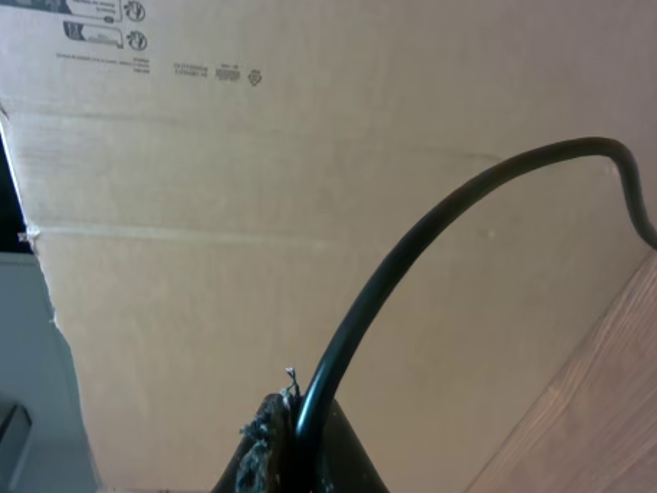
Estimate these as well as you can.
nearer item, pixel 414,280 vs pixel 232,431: pixel 414,280
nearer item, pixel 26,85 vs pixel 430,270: pixel 26,85
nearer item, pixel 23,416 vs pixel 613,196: pixel 613,196
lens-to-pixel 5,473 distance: 366 cm
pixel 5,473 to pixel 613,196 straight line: 470 cm
